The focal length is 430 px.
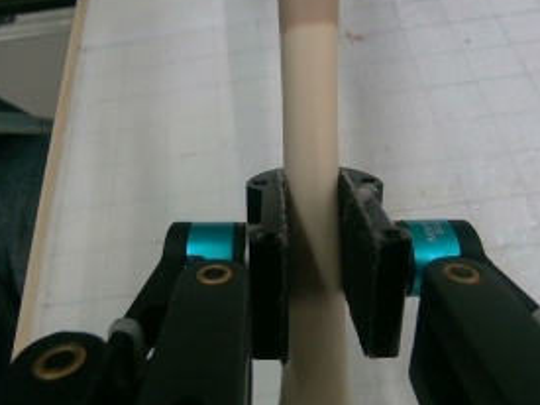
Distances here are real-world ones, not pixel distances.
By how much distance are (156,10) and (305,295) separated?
8.00 inches

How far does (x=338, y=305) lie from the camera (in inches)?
3.84

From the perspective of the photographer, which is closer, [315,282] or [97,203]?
[315,282]

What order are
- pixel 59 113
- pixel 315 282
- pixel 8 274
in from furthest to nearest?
pixel 8 274
pixel 59 113
pixel 315 282

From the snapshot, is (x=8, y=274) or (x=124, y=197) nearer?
(x=124, y=197)

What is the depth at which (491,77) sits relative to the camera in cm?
19.2

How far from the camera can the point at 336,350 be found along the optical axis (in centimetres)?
9.8

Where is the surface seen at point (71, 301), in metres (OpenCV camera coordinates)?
(-0.075, 0.038, 0.162)

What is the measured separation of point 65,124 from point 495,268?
7.70 inches

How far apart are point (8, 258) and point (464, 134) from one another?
256mm

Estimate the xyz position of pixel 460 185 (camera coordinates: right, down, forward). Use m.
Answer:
(0.075, -0.007, 0.169)

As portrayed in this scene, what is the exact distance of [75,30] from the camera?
0.776ft

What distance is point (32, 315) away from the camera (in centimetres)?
16.1

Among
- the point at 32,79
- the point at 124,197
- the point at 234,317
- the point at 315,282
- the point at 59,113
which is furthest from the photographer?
the point at 32,79

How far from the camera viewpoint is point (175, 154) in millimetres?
189

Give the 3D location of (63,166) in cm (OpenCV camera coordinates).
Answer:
(-9.4, -1.7, 19.2)

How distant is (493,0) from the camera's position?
0.704 ft

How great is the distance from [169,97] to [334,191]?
0.437 feet

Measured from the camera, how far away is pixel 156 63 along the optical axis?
0.709 feet

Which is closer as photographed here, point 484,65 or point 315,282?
point 315,282

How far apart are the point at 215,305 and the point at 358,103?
151 mm

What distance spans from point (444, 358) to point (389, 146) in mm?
126

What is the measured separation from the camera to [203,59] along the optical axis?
0.704 ft
